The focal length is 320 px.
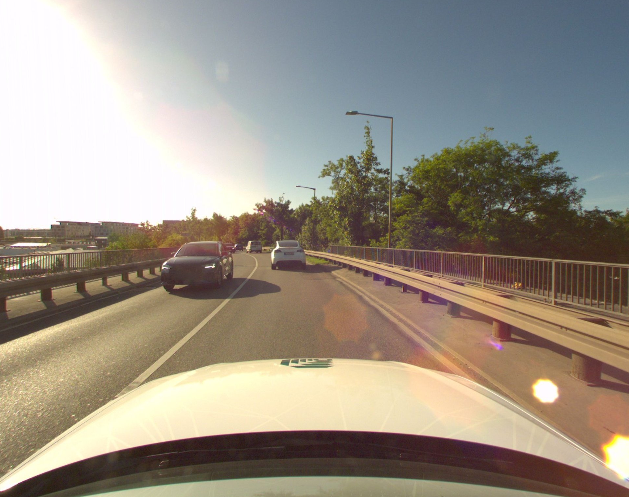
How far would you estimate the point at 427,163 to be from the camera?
62.2 ft

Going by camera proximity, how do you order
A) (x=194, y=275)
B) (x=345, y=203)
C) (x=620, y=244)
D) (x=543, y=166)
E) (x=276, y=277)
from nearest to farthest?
(x=194, y=275)
(x=276, y=277)
(x=620, y=244)
(x=543, y=166)
(x=345, y=203)

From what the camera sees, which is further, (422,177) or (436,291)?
(422,177)

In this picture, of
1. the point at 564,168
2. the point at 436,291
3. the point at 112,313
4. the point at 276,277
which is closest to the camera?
the point at 436,291

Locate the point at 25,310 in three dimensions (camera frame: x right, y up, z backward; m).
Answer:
(-6.39, -1.36, -6.78)

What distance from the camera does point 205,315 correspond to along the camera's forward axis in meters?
6.47

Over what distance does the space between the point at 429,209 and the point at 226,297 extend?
13.8 m

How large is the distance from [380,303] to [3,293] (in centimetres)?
800

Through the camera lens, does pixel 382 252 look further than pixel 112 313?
Yes

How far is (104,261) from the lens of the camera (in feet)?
50.0

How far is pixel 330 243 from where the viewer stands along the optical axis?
35.8 meters

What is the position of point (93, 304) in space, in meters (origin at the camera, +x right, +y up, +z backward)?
(-5.64, -1.41, -7.90)

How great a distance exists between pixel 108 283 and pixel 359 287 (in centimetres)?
866

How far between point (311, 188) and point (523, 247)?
96.4 feet

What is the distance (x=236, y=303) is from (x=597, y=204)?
2026 cm

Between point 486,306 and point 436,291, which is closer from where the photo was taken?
point 486,306

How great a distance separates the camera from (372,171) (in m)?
26.5

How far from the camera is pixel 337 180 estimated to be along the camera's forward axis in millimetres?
31051

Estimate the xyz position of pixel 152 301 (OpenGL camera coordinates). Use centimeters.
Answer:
(-423, -136, -814)

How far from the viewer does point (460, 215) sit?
18.2m

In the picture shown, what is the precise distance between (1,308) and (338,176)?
27733 millimetres

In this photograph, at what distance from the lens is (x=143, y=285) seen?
37.6 feet

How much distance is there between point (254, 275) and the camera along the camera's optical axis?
14534mm
